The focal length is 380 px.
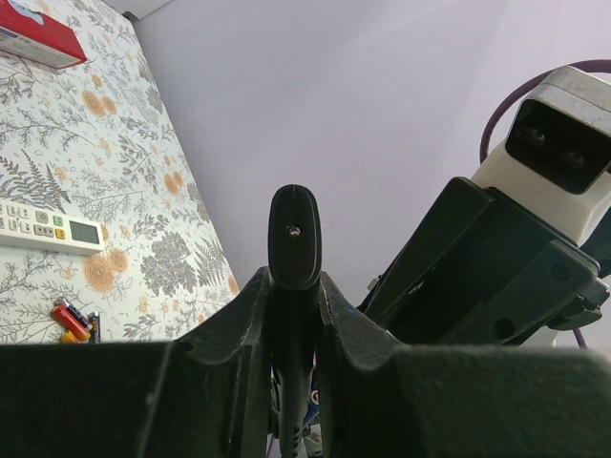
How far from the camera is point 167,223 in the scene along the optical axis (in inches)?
24.03

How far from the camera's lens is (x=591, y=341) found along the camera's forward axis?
667mm

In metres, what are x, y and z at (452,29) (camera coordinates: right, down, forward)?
(0.300, -0.394, 0.717)

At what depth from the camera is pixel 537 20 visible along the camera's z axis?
69.0 cm

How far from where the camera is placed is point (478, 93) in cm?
72.1

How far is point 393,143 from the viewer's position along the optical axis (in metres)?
0.760

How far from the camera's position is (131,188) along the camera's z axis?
0.547m

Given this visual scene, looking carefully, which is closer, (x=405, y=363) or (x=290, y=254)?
(x=405, y=363)

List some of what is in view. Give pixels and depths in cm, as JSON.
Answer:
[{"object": "remote", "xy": [294, 250], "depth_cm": 9.8}]

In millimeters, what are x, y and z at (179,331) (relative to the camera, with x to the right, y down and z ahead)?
(-168, 140, 528)

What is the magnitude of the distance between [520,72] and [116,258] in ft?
2.526

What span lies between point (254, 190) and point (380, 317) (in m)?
0.668

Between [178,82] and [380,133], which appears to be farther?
[178,82]

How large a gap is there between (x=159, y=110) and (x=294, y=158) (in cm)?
28.7

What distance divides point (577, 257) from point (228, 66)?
0.785m

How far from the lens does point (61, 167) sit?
1.401 feet

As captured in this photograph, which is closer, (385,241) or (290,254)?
(290,254)

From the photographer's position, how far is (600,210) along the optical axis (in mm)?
170
